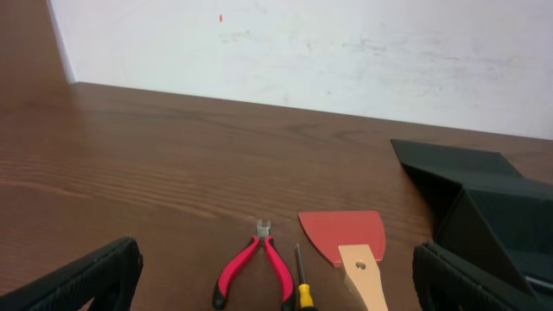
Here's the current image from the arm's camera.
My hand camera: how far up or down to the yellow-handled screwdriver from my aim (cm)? Estimate: 14.5 centimeters down.
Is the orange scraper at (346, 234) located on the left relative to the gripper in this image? no
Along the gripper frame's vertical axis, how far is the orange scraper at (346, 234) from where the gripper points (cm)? Go 14.1 centimeters down.
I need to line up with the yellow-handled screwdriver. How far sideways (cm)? Close to 2.4 centimeters right.
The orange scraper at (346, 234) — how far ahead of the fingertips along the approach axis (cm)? Around 16.8 centimeters to go.
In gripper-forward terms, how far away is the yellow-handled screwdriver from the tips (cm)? Roughly 10.5 centimeters ahead of the tips.
